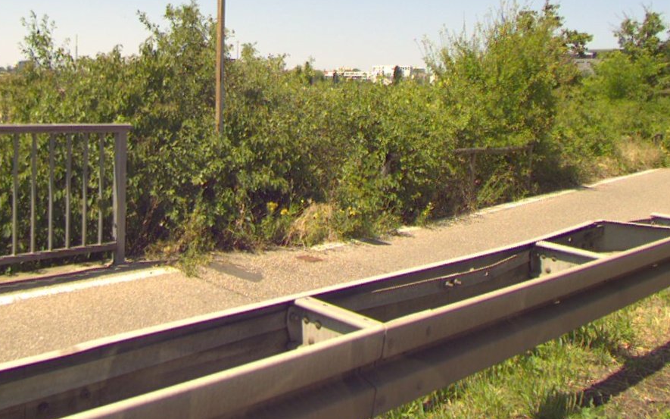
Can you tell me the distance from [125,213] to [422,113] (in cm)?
497

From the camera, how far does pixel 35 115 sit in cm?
542

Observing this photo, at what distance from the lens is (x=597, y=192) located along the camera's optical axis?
12.8 m

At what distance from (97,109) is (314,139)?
8.67ft

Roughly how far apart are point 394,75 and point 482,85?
3164 mm

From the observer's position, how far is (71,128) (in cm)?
487

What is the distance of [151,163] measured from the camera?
20.1 feet

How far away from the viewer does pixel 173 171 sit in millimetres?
6179

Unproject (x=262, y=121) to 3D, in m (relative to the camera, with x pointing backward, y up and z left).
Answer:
(-7.28, 0.81, 0.70)

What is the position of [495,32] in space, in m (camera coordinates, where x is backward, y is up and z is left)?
(-12.60, 2.75, -2.55)

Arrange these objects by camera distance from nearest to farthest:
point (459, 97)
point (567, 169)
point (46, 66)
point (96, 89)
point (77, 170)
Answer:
point (77, 170), point (96, 89), point (46, 66), point (459, 97), point (567, 169)

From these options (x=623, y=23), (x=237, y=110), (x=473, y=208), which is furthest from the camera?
(x=623, y=23)

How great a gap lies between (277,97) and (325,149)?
58.5 inches

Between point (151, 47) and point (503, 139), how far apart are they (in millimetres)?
6897

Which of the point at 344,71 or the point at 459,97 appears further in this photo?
the point at 459,97

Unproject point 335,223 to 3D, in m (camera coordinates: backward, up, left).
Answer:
(-7.07, -0.12, 0.01)

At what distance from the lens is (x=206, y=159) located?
6.36 m

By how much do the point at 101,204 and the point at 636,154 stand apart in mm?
15746

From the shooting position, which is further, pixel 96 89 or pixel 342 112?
pixel 342 112

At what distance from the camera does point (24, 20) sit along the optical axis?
6.38m

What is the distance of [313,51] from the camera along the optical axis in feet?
33.4

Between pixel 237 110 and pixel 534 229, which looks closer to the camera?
pixel 237 110

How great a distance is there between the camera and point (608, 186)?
1386 cm
